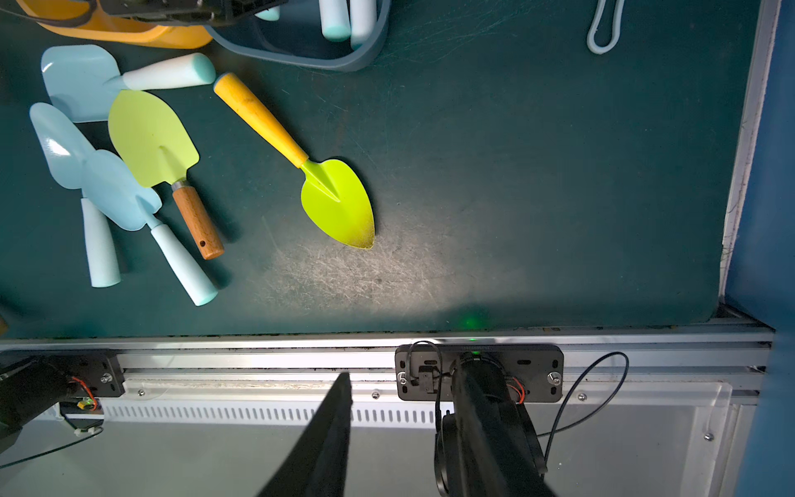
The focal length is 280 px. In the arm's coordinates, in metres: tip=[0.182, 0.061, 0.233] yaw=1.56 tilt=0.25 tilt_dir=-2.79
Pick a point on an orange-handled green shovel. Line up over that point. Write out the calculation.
Orange-handled green shovel: pixel (336, 201)
Where the gripper would land: (421, 234)
Error right in the image ≈ -0.096 m
Error up in the image ≈ 0.034 m
Image right, in the arm's axes = (cos(yaw), sin(yaw)) = (cos(1.56), sin(1.56)) = (0.011, 1.000)
Image up, in the arm's axes = (-sin(yaw), cos(yaw)) = (-1.000, 0.011)
Move = error right × image right + error up × image up = -0.096 × (0.011, 1.000) + 0.034 × (-1.000, 0.011) = (-0.035, -0.096) m
Target = tip + move = (0.182, 0.061) + (-0.035, -0.096) = (0.147, -0.035) m
Length of the move = √((-0.035)² + (-0.096)²) = 0.102 m
Already lined up (within 0.02 m)? 0.102 ≥ 0.02, so no
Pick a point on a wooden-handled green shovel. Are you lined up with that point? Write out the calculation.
Wooden-handled green shovel: pixel (155, 142)
Where the gripper would land: (421, 234)
Error right in the image ≈ -0.302 m
Error up in the image ≈ 0.093 m
Image right, in the arm's axes = (cos(yaw), sin(yaw)) = (cos(1.56), sin(1.56)) = (0.011, 1.000)
Image up, in the arm's axes = (-sin(yaw), cos(yaw)) = (-1.000, 0.011)
Move = error right × image right + error up × image up = -0.302 × (0.011, 1.000) + 0.093 × (-1.000, 0.011) = (-0.096, -0.301) m
Target = tip + move = (0.182, 0.061) + (-0.096, -0.301) = (0.086, -0.240) m
Length of the move = √((-0.096)² + (-0.301)²) = 0.316 m
Lined up (within 0.02 m)? 0.316 ≥ 0.02, so no
